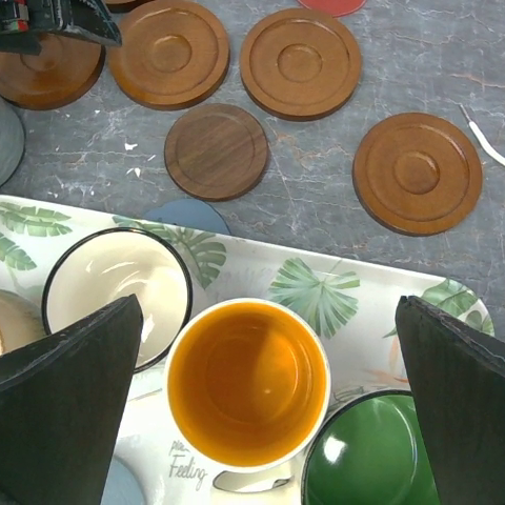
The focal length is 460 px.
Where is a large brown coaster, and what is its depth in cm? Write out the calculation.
Position in the image: (217, 144)
Opposite edges: (164, 152), (268, 152)
Span in pixels = 268 - 164 = 104 px
Real span: about 8.9 cm
Depth = focal length * real span / span in pixels = 460 * 8.9 / 104 = 39.4 cm
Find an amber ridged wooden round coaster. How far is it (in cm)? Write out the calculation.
Position in the image: (415, 167)
Opposite edges: (352, 174), (481, 174)
Span in pixels = 481 - 352 = 129 px
Real span: about 10.9 cm
Depth = focal length * real span / span in pixels = 460 * 10.9 / 129 = 38.9 cm
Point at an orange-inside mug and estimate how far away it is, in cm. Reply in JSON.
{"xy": [247, 367], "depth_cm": 34.6}
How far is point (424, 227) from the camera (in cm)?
37.4
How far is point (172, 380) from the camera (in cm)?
23.9
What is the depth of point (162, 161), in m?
0.397
